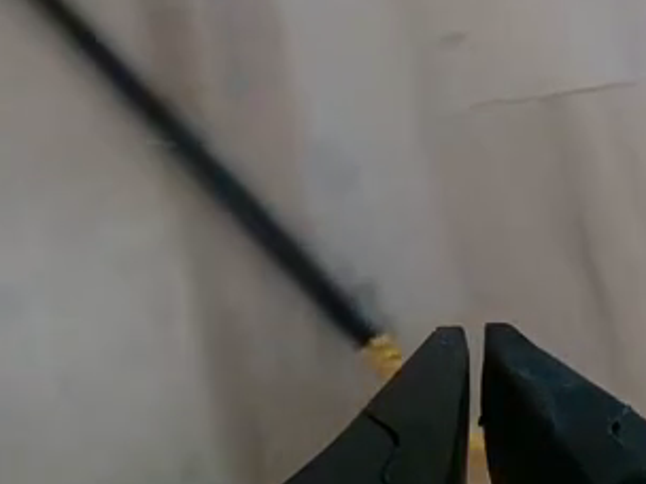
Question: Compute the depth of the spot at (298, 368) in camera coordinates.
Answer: 0.119 meters

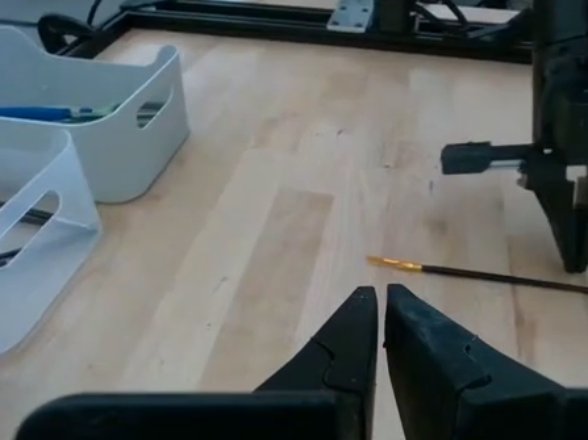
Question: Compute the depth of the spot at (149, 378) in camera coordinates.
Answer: 0.265 meters

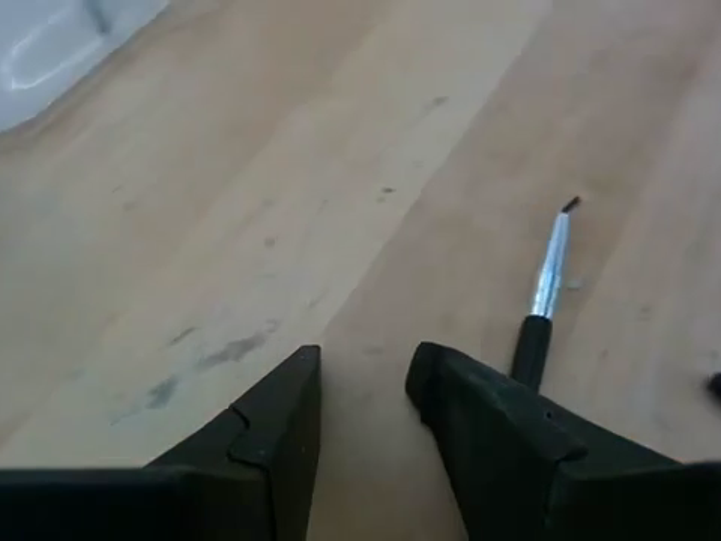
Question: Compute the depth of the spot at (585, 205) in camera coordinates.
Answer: 0.122 meters

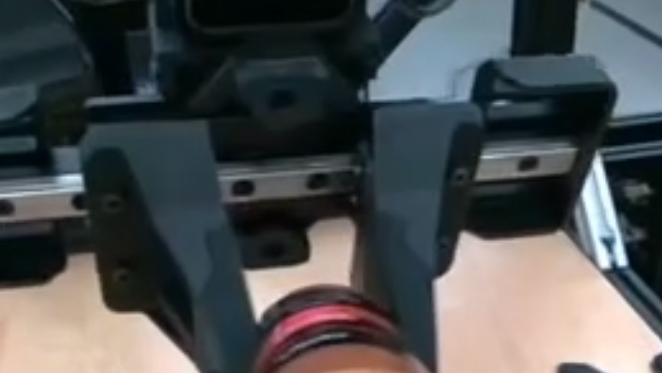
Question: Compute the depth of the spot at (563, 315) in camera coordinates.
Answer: 0.488 meters

